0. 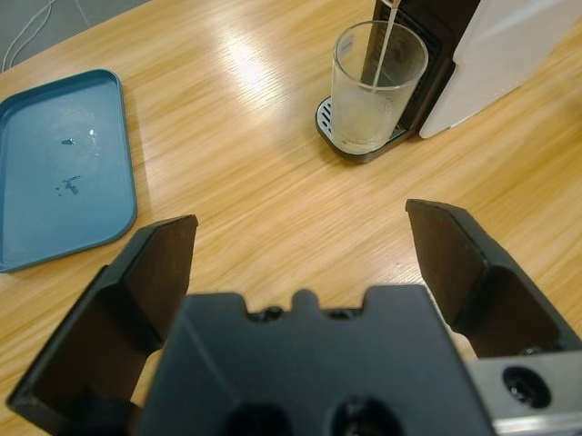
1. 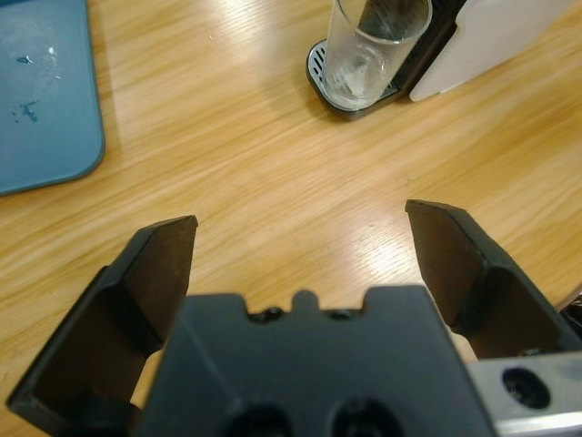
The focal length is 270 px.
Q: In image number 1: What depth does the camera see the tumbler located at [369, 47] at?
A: approx. 196 mm
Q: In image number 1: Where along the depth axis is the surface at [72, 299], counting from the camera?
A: approx. 240 mm
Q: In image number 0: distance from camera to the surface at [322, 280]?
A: approx. 262 mm
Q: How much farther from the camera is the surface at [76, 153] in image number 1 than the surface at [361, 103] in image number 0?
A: 37 mm
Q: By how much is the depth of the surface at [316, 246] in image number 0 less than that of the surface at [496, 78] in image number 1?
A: 51 mm
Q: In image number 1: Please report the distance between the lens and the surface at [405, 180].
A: approx. 291 mm
